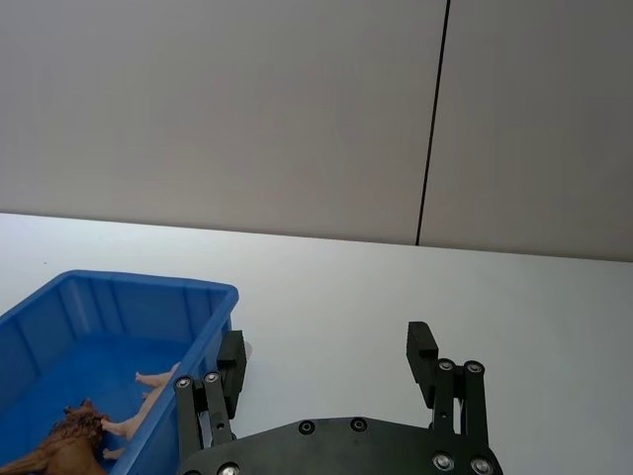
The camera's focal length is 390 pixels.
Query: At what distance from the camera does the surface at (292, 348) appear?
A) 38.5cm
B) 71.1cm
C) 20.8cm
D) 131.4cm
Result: A
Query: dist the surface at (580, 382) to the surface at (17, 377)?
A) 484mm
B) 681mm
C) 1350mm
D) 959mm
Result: A
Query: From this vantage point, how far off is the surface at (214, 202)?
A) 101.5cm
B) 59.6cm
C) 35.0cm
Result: B
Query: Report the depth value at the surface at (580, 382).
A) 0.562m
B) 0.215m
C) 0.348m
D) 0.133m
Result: C
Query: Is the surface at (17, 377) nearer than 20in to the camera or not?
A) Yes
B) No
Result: A
